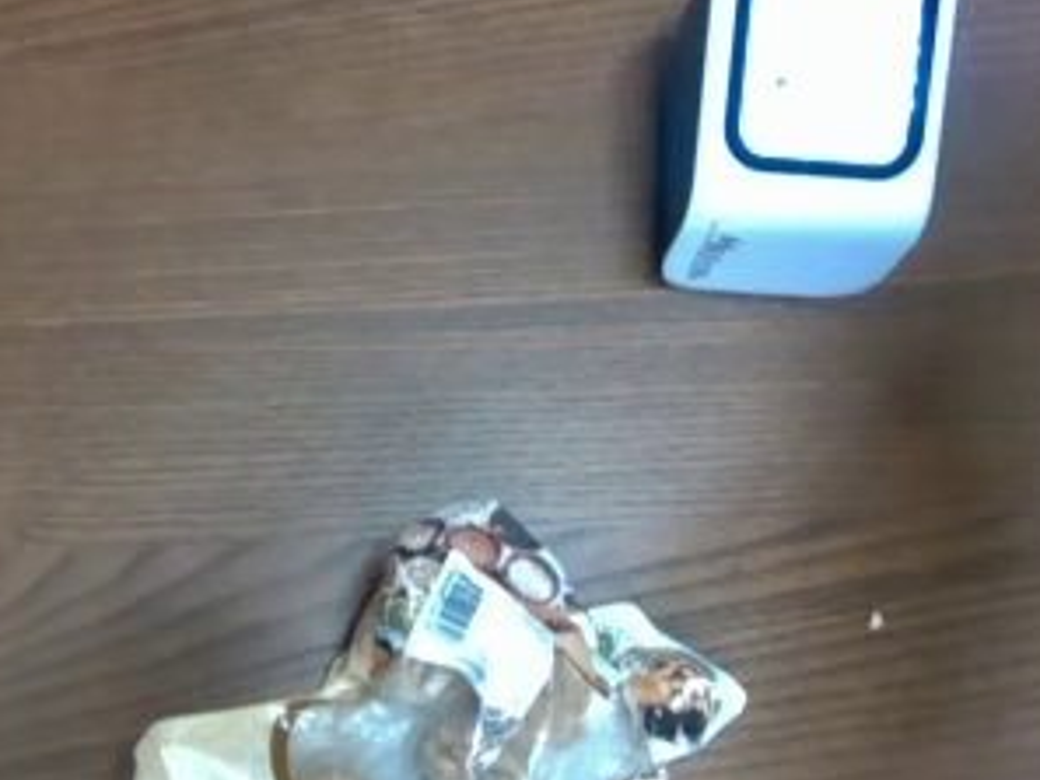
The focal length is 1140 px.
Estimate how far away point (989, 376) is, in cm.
46.2
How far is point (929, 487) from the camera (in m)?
0.45
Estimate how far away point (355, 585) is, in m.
0.43
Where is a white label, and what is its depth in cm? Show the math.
Location: (474, 634)
Edges: (428, 599), (544, 677)
Size in pixels = sqrt((544 - 428)^2 + (677 - 599)^2) = 140 px
Actual size: about 4.9 cm
Distance = focal length * actual size / size in pixels = 1140 * 4.9 / 140 = 39.9 cm
